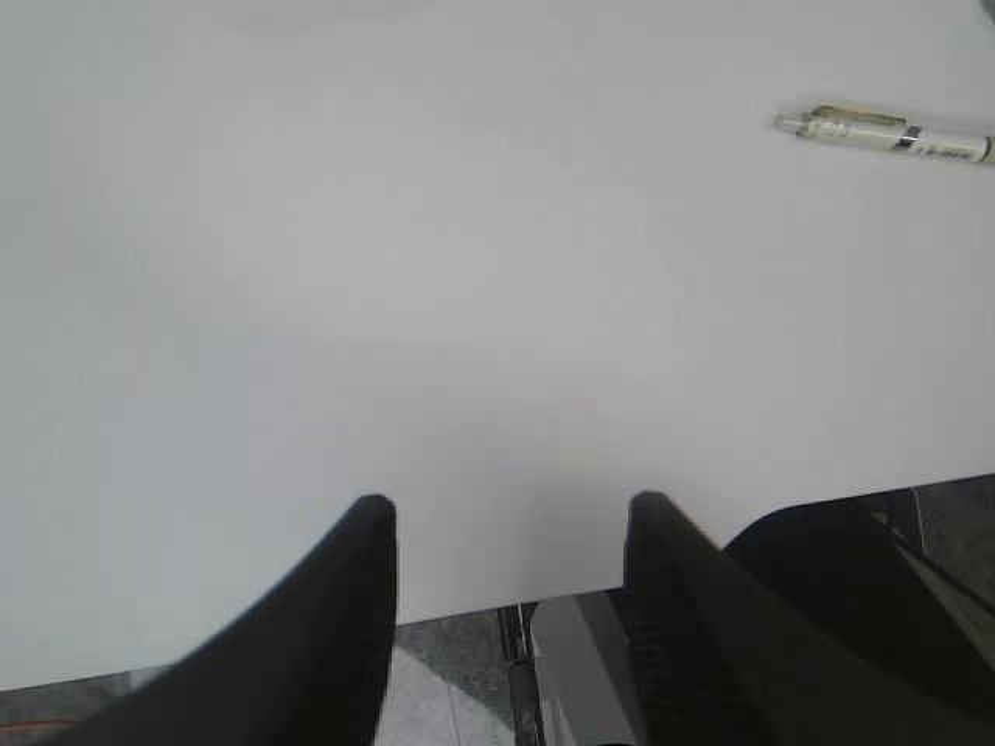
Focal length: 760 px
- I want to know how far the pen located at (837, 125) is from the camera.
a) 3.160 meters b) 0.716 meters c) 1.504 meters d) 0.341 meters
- d)
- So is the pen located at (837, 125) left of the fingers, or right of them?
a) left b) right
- b)
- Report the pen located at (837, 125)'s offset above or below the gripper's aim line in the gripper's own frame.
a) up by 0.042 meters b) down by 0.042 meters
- a)
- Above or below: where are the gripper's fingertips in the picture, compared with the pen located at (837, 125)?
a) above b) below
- b)
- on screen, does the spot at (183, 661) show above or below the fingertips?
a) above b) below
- b)
